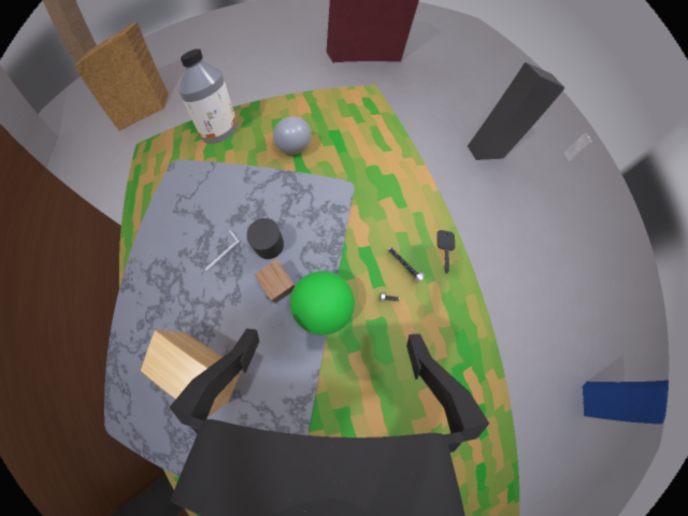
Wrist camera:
estimated depth of the bolt near (387, 298): 287 mm
the block near (275, 282) depth value: 258 mm
distance between the point at (258, 174) and the hex key near (225, 252): 123 mm
est. distance the bolt near (387, 298) to the block near (275, 282): 130 mm
the hex key near (225, 252) z distance from camera: 287 mm
proximity winner the ball near (321, 303) vs the cylinder near (266, 238): The ball
the point at (105, 154) depth from viewpoint: 1075 mm
